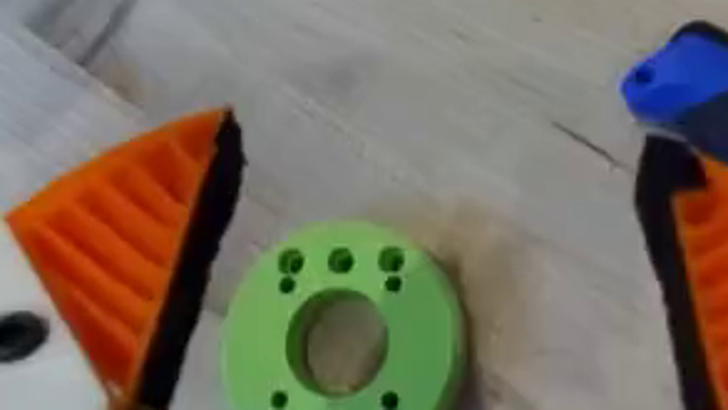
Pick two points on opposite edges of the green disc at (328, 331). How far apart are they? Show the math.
Real size ≈ 8.8 cm
Edges: (224, 331), (463, 331)
Size in the image = 463 − 224 = 239 px
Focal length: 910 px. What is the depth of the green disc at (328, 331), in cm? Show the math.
Depth = focal length × real size ÷ size in the image = 910 × 8.8 ÷ 239 = 33.5 cm
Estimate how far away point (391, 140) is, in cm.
36.7
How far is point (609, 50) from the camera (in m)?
0.362
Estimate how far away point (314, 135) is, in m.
0.375
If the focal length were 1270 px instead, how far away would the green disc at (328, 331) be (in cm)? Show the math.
Depth = focal length × real size ÷ size in the image = 1270 × 8.8 ÷ 239 = 46.8 cm
